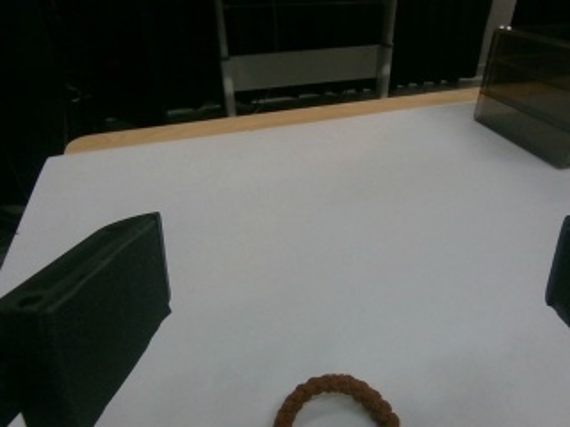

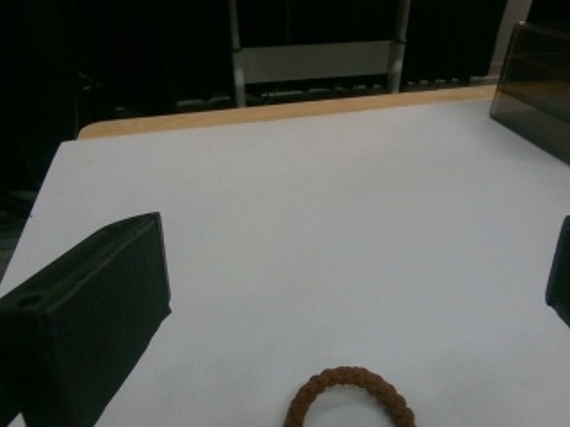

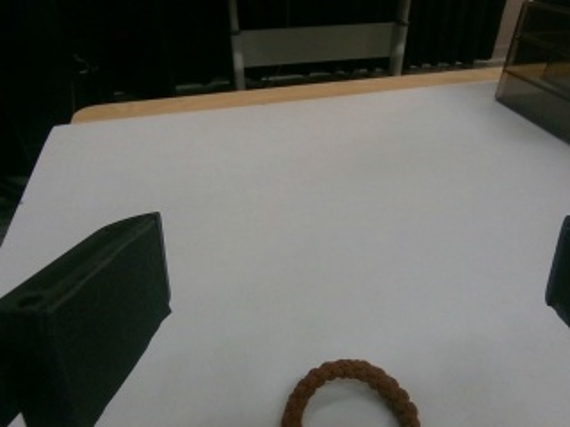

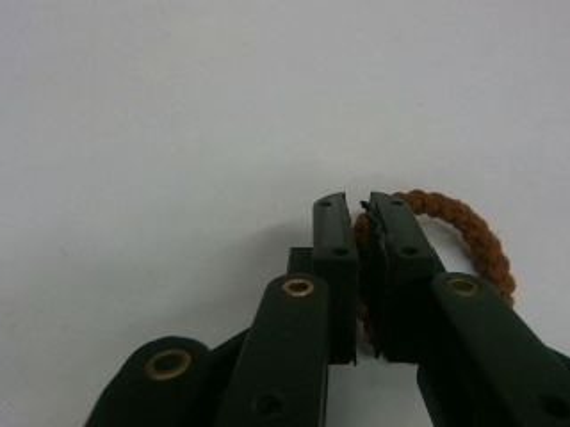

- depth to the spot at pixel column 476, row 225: 4 in
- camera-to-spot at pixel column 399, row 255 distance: 3 in
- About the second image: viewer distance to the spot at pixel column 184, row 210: 12 in
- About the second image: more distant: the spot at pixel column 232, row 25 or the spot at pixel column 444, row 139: the spot at pixel column 232, row 25
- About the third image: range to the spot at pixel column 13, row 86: 47 in
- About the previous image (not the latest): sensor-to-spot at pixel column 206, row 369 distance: 7 in
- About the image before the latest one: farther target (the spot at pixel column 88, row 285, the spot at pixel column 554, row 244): the spot at pixel column 554, row 244
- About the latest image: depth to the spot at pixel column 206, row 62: 7 in
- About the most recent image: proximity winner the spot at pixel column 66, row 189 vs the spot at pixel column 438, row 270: the spot at pixel column 438, row 270
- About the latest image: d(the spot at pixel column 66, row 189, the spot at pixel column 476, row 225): 5 in
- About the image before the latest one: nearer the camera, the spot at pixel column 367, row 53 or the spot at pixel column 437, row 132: the spot at pixel column 437, row 132
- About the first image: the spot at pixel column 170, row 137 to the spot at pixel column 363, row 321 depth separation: 10 in
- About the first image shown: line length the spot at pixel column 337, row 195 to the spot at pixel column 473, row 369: 7 in
